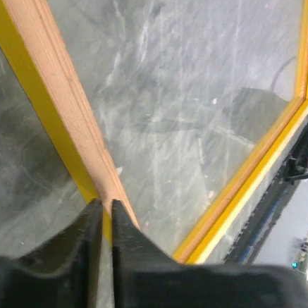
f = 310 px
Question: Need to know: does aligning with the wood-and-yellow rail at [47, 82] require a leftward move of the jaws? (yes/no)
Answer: Yes

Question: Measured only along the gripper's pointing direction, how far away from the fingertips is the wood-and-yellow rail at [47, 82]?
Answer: 0.019 m

